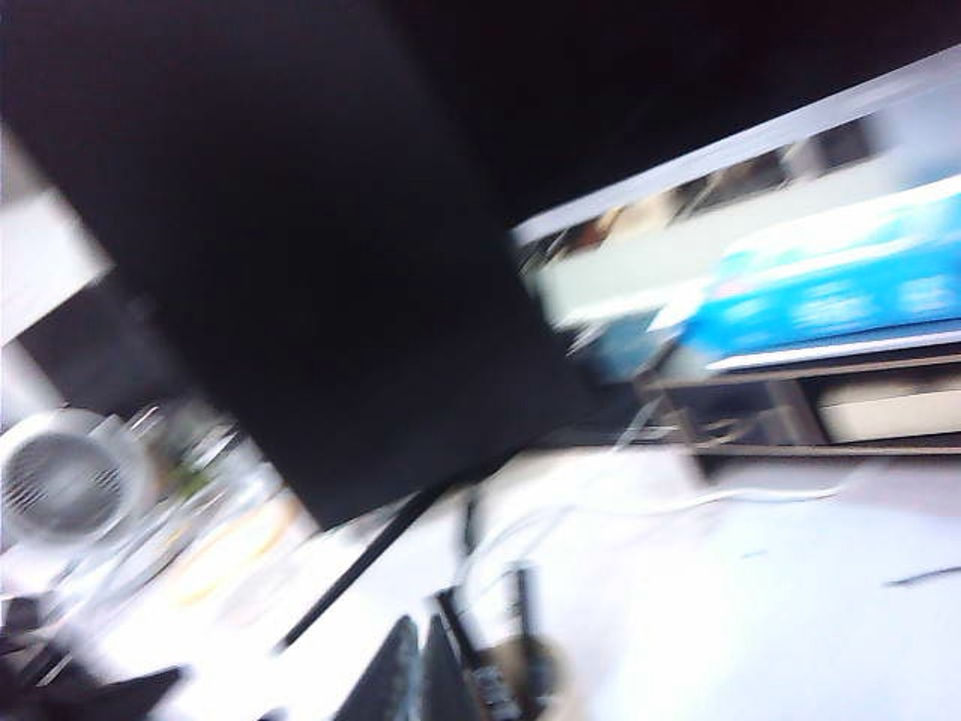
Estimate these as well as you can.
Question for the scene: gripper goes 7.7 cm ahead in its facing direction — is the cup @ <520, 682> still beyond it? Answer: Yes.
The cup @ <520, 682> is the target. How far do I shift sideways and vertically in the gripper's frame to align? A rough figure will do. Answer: Right: 2 cm / down: 27 cm.
